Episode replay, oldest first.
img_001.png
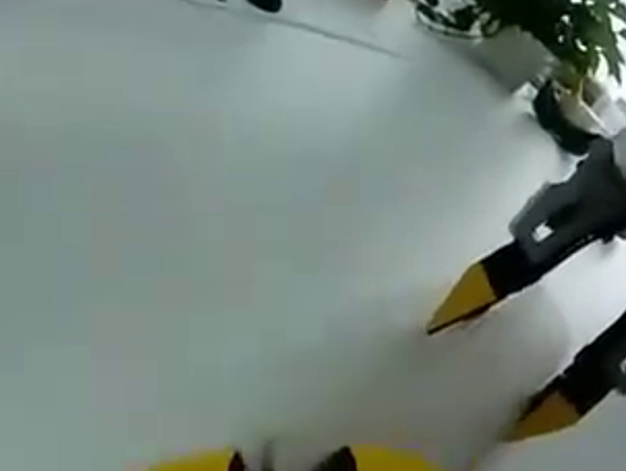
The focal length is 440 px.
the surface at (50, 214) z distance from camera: 154 mm.
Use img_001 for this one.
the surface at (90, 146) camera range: 185 mm.
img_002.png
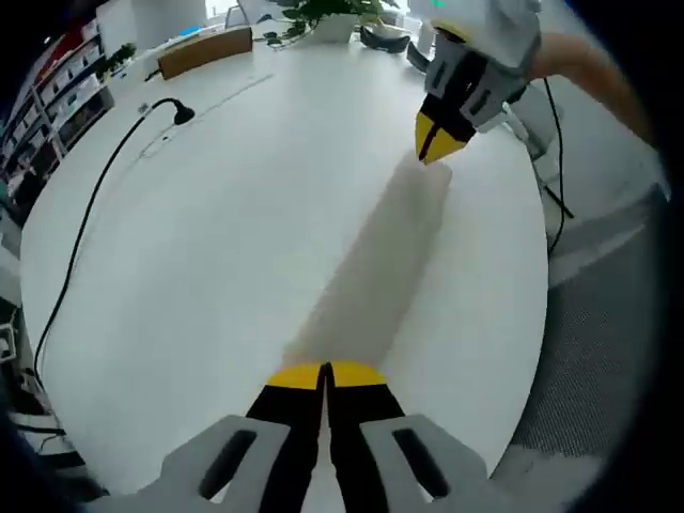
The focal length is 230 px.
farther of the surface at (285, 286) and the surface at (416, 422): The surface at (285, 286).
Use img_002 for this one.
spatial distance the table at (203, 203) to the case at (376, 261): 179 mm.
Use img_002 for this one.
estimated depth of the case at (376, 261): 187 mm.
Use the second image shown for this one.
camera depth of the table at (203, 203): 198 mm.
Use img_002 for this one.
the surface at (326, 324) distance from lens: 164 mm.
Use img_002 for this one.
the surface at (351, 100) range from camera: 297 mm.
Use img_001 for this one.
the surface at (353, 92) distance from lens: 364 mm.
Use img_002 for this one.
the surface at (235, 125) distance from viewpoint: 254 mm.
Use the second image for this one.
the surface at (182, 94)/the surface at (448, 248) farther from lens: The surface at (182, 94).
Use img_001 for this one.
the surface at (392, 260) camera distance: 247 mm.
